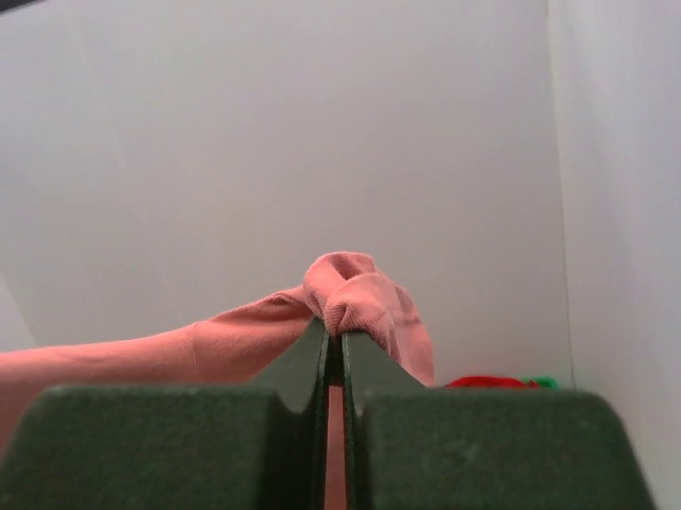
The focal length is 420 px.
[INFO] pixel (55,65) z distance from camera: 797 millimetres
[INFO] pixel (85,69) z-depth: 794 millimetres
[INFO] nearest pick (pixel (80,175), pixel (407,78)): Pixel (407,78)
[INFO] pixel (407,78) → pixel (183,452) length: 776 millimetres
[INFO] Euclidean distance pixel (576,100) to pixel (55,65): 926 millimetres
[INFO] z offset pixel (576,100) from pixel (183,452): 577 millimetres
